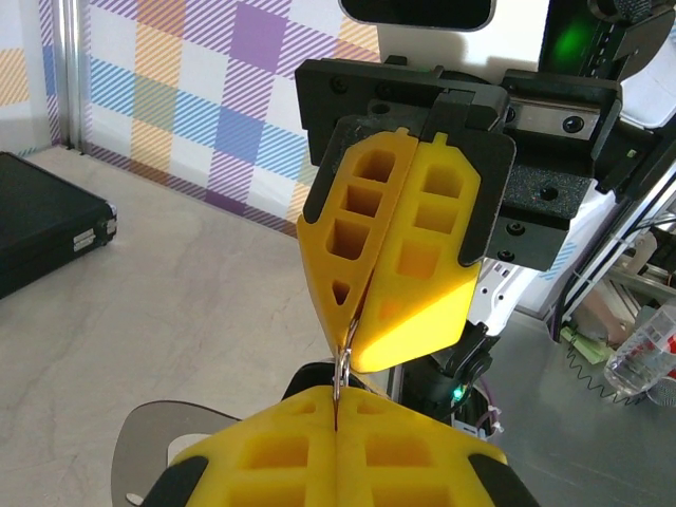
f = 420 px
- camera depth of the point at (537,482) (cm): 50.5
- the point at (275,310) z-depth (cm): 61.2
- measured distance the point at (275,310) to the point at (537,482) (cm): 40.5
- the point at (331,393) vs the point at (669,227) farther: point at (669,227)
